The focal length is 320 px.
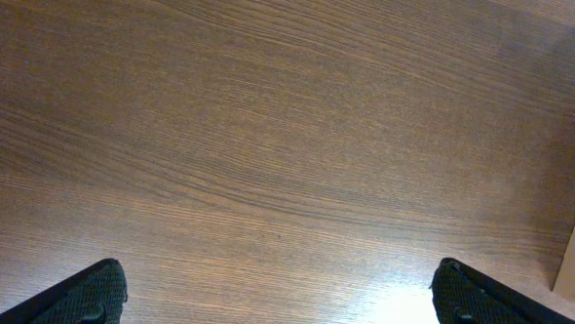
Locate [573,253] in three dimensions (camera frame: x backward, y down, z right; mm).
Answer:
(-378, 109, 340)

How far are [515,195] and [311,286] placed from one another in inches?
10.18

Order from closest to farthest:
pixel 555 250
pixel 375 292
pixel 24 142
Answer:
1. pixel 24 142
2. pixel 375 292
3. pixel 555 250

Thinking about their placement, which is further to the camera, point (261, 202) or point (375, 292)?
point (375, 292)

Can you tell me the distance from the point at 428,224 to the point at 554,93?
0.21 m

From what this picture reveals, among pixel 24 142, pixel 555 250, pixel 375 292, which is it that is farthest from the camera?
pixel 555 250

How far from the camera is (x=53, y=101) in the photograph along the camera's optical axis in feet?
0.91

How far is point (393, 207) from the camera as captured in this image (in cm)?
34.2

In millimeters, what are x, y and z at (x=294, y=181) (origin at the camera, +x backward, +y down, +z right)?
(-321, 19, 7)

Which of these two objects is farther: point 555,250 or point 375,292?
point 555,250

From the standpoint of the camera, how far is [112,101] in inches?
11.25

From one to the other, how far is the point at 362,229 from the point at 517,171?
198 mm

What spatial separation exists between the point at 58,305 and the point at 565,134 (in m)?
0.49

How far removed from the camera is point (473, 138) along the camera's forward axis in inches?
13.89

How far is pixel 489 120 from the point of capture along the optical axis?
0.35 meters

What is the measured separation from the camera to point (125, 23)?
0.28m

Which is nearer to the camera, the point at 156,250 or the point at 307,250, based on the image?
the point at 156,250

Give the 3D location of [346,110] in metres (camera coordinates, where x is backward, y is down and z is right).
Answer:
(-0.325, -0.052, 0.060)

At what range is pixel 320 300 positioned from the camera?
336 millimetres

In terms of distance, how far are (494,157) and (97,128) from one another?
0.42m

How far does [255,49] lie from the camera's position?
0.30 m

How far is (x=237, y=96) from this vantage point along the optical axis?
0.30m

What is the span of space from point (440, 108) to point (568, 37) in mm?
181
